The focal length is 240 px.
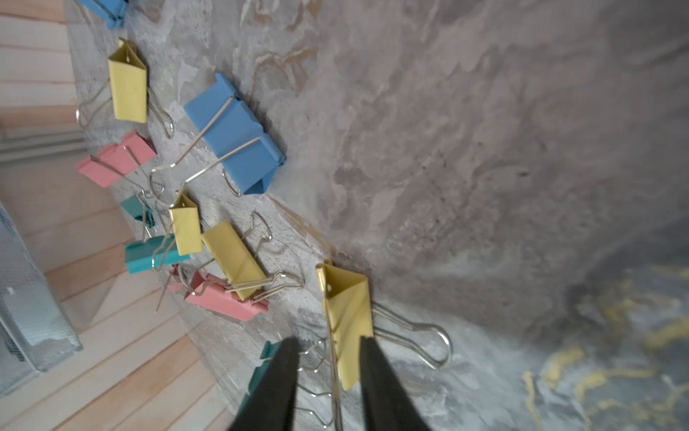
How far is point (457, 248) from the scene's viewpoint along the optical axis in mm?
76

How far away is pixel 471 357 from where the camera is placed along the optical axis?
0.288ft

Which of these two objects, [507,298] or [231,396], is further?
[231,396]

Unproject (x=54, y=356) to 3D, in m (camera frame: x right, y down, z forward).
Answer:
(-0.434, 0.212, 0.378)

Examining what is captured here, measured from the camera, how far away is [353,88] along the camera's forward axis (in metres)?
0.079

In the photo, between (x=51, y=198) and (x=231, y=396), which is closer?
(x=231, y=396)

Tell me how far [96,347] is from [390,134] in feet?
2.233

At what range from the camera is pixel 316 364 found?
0.553 ft

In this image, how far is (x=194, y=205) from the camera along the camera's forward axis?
198 mm

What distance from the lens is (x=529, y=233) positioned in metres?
0.063

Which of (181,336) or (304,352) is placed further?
(181,336)

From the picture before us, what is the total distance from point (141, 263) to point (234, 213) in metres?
0.127

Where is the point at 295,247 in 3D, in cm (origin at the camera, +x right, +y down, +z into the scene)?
(-1.9, 1.8, 13.3)

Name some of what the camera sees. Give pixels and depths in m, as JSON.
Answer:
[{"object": "yellow binder clip", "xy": [348, 324], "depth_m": 0.101}]

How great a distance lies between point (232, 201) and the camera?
0.161 metres

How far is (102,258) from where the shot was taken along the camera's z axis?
19.72 inches

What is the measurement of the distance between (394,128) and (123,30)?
21.6 centimetres

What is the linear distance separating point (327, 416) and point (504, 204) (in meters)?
0.204
